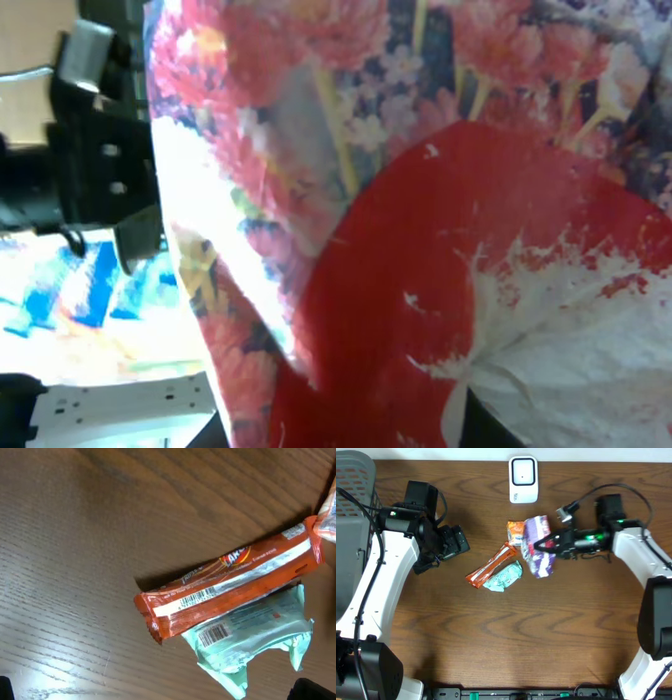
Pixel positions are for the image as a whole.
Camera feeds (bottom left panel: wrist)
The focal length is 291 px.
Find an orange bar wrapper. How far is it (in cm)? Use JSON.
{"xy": [232, 583], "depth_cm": 24.1}
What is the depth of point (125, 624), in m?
0.258
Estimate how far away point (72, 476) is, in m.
0.211
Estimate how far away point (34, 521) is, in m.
0.215
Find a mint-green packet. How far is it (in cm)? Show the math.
Position in the image: (249, 631)
Endpoints: (204, 669), (313, 623)
Size in the image = √((313 − 204)² + (669 − 623)²) = 118 px
Actual size ≈ 10.3 cm
Depth = focal length × actual size ÷ size in the image = 291 × 10.3 ÷ 118 = 25.4 cm
